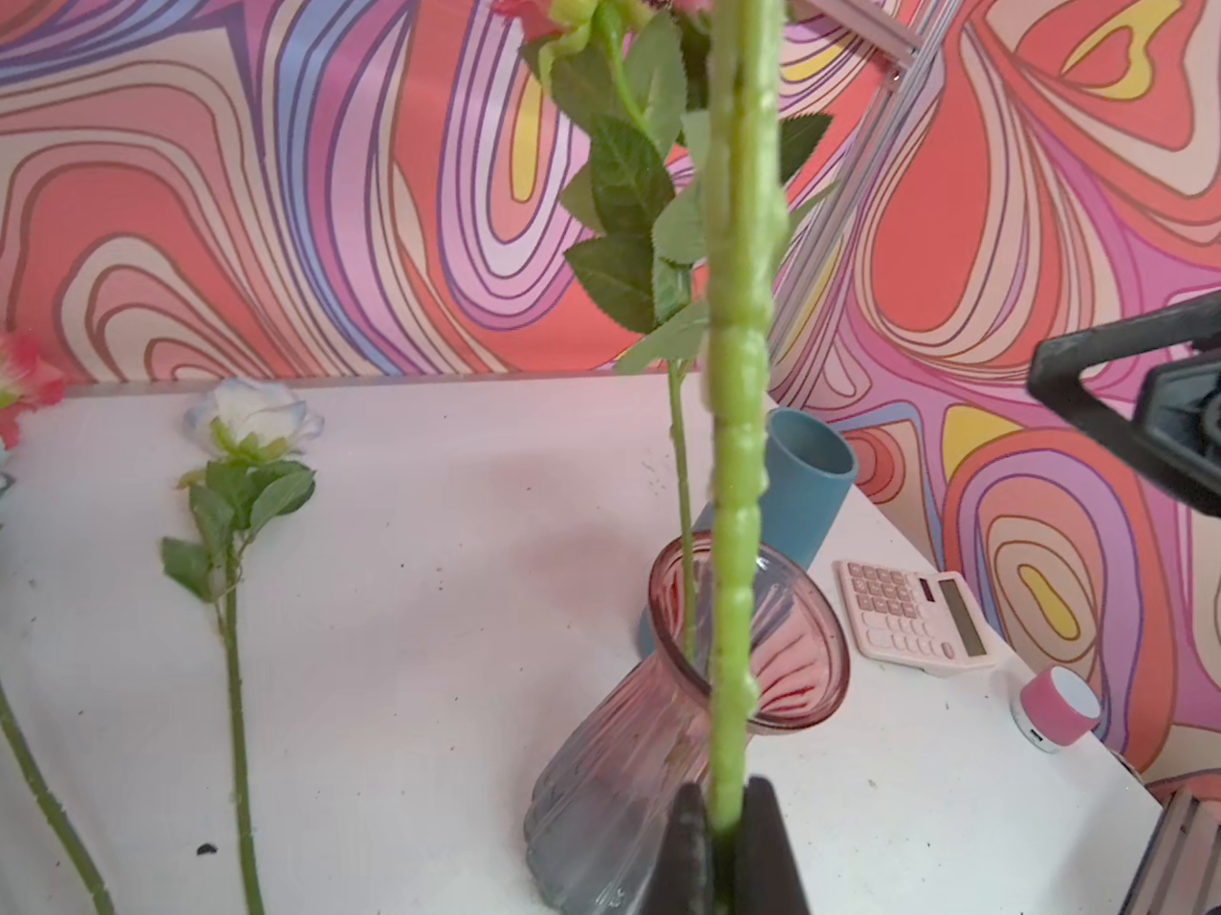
less depth (the blue cup at 795,464 vs the pink roll) = blue cup
width (the flower at 252,424) (millimetres) = 54
the pink roll width estimate (millimetres) = 77
nearest to cam (the calculator|the flower at 252,424) = flower
distance the flower at 252,424 to the pink roll at 1057,707 (millimetres) = 728
